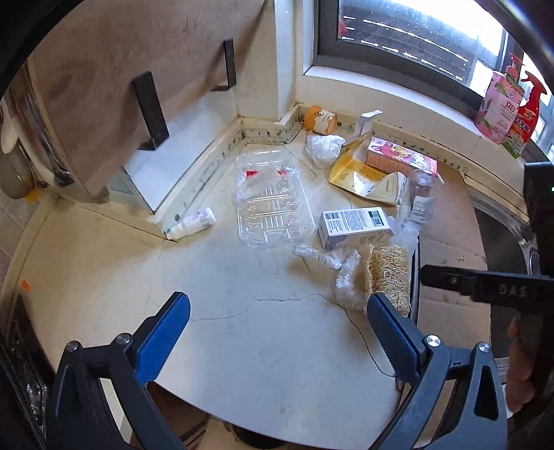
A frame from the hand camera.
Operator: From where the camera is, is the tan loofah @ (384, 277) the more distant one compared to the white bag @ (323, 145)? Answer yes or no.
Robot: no
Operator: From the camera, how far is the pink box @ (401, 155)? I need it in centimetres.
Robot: 31 centimetres
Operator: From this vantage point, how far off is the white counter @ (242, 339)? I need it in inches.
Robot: 8 inches
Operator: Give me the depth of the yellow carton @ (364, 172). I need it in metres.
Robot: 0.34 metres
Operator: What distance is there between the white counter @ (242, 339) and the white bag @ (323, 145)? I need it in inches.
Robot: 12 inches
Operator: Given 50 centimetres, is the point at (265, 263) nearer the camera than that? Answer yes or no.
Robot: yes
